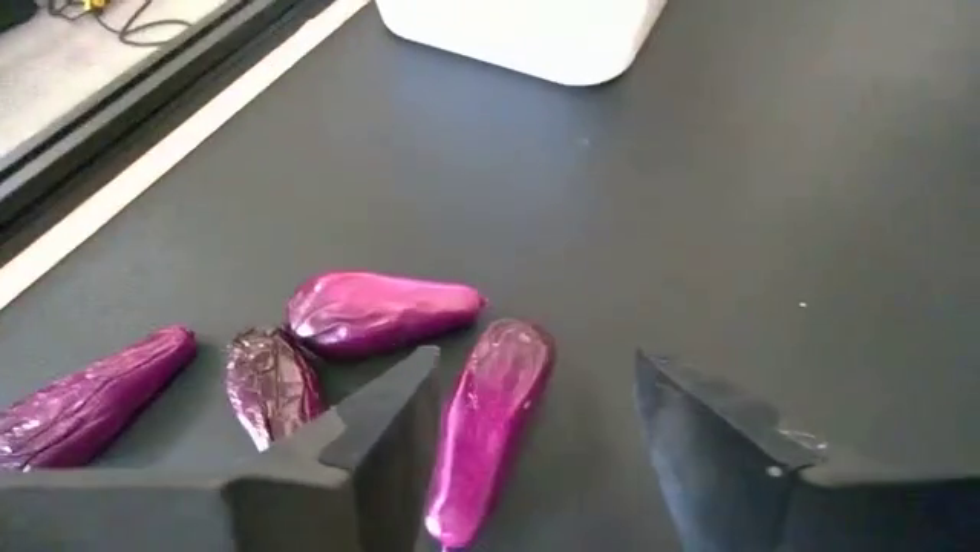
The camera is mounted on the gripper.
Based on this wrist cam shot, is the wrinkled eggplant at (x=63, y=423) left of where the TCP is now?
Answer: Yes
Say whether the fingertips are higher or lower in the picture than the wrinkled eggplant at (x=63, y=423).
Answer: Higher
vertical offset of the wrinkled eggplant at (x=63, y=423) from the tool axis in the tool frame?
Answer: 3.3 centimeters down
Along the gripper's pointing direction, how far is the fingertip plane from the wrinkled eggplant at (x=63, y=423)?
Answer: 2.3 centimeters
